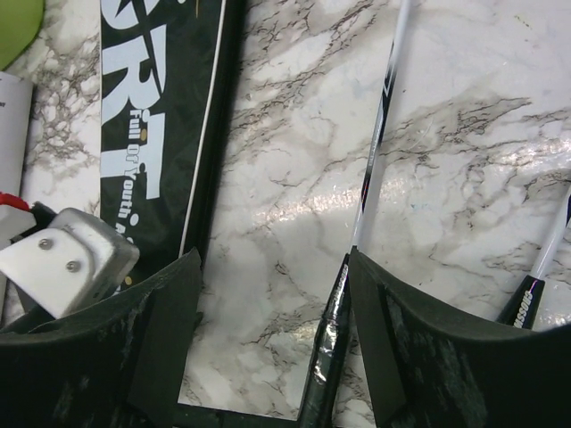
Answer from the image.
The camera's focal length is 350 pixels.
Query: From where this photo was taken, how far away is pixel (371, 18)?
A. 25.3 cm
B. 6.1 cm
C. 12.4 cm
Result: A.
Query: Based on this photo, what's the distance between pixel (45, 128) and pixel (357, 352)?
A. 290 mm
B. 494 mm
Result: B.
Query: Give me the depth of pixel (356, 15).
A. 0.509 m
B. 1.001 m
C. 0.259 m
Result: C.
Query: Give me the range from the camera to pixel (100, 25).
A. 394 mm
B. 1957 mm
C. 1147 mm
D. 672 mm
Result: A.
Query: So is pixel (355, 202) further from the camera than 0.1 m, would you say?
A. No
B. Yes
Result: B.
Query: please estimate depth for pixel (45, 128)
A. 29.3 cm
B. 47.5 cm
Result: B.
